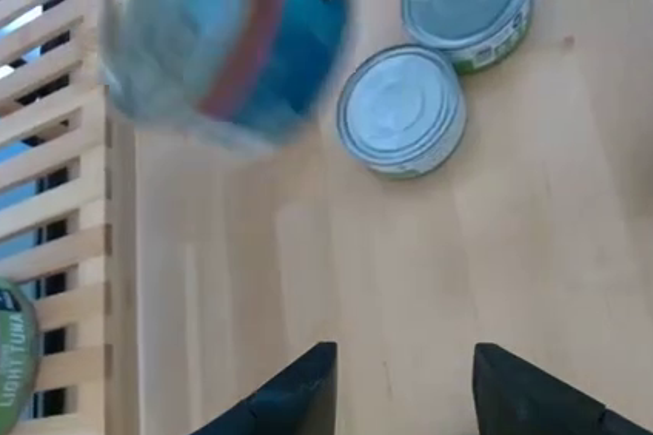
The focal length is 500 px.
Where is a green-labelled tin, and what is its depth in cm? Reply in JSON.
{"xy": [473, 28], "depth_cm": 31.4}
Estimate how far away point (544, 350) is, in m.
0.29
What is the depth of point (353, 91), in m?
0.34
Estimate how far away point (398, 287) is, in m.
0.34
